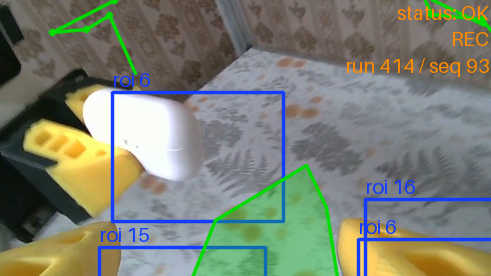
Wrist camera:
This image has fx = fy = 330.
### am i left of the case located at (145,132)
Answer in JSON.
{"value": false}

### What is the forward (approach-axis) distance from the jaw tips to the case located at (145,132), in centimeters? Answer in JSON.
{"value_cm": 5.4}

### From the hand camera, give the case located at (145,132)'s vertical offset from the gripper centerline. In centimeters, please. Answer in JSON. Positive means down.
{"down_cm": -0.3}

